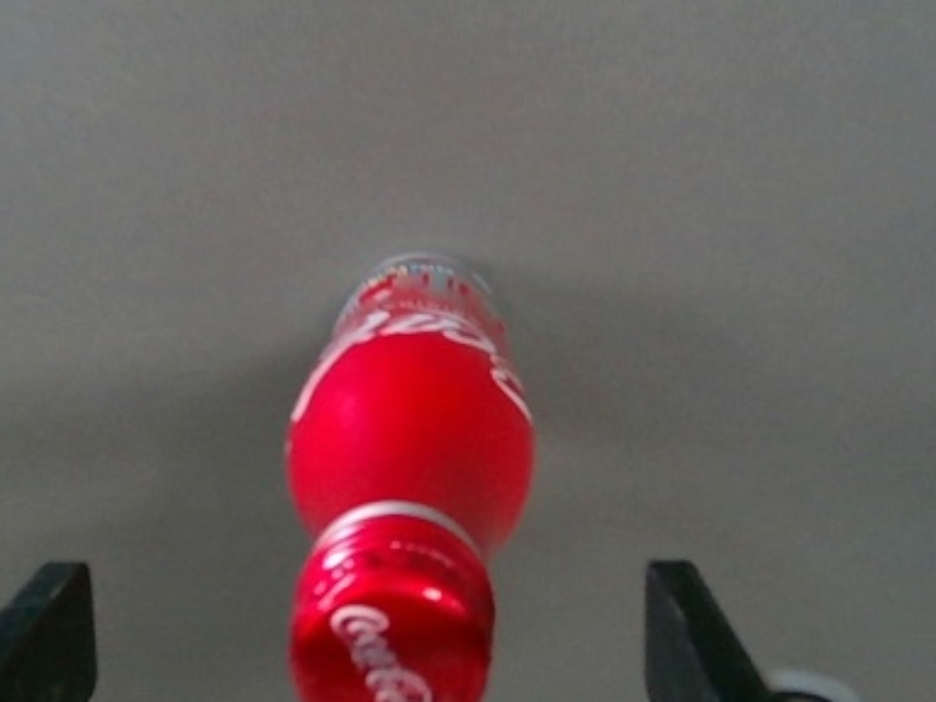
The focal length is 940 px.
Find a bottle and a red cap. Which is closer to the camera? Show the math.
Bottle: at (410, 432), depth ≈ 17.8 cm
Red cap: at (393, 603), depth ≈ 13.5 cm
Compare the depths: 13.5 < 17.8
Answer: red cap
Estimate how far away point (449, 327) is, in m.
0.216
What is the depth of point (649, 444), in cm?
30.7
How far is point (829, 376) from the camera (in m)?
0.303
